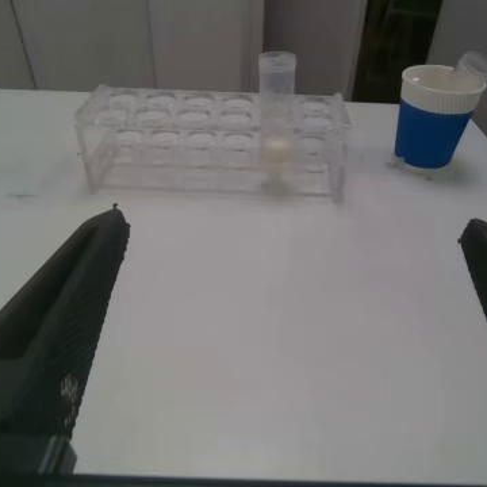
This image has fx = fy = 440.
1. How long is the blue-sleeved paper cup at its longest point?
10.6 centimetres
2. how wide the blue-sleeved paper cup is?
6.6 centimetres
